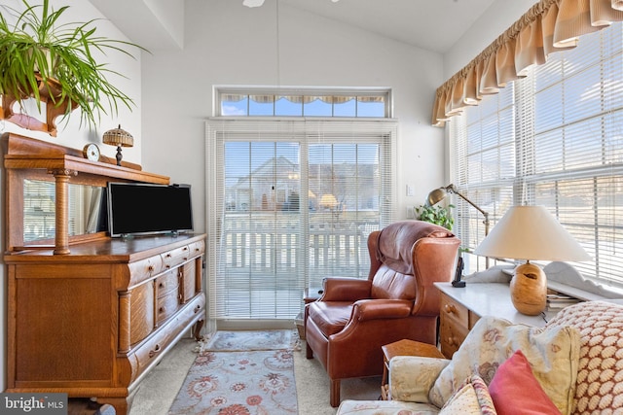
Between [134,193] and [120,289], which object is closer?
[120,289]

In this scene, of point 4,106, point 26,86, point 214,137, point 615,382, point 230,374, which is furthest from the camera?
point 214,137

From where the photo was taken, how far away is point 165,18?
2846mm

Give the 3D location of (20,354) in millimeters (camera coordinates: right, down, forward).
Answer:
(-1552, 785, 1778)

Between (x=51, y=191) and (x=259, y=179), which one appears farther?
(x=259, y=179)

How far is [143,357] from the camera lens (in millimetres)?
1937

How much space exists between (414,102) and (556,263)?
2084 mm

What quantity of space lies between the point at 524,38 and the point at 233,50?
2474 mm

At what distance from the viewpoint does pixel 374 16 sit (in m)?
3.04

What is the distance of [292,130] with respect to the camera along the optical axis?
3.29 metres

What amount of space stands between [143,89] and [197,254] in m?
1.72

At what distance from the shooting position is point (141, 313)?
1.97 m

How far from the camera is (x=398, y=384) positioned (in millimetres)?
1350

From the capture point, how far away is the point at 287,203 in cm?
331

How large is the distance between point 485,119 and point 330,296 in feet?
6.33

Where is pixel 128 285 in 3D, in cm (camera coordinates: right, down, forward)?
(-99, 42, 180)

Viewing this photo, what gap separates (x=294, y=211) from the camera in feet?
10.9

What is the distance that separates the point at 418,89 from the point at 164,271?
9.40 feet

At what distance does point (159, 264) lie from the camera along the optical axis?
2141mm

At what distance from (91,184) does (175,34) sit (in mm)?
1604

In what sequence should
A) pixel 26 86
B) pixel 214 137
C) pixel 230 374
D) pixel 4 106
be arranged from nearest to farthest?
pixel 26 86 → pixel 4 106 → pixel 230 374 → pixel 214 137

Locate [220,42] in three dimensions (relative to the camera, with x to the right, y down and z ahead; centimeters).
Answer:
(-89, -163, 327)

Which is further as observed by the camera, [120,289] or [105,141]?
[105,141]
